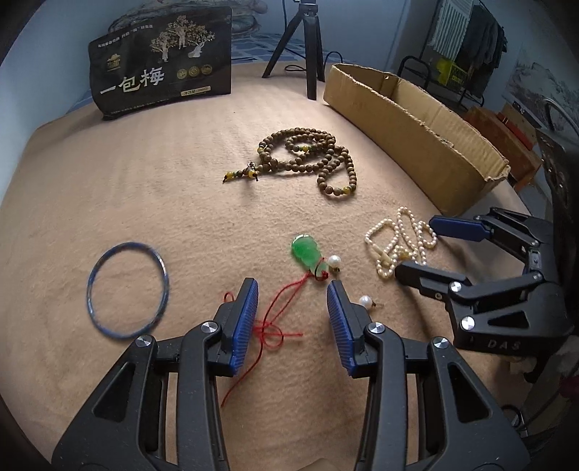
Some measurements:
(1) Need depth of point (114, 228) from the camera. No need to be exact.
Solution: 14 cm
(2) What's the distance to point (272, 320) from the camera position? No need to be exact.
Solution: 12 cm
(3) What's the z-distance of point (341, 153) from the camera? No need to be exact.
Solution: 21 cm
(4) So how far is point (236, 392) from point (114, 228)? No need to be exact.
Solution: 15 cm
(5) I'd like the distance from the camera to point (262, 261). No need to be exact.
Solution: 14 cm
